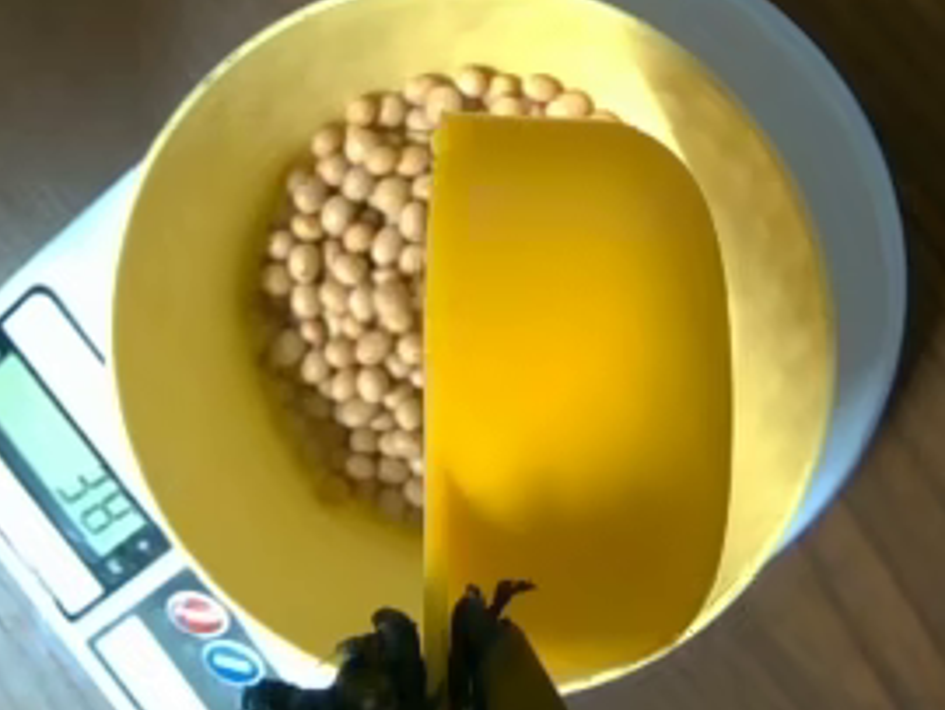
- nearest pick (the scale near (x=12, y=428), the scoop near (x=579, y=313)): scoop
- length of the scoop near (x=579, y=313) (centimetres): 6.2
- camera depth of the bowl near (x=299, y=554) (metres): 0.212
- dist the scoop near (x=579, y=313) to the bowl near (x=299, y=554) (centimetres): 11.0
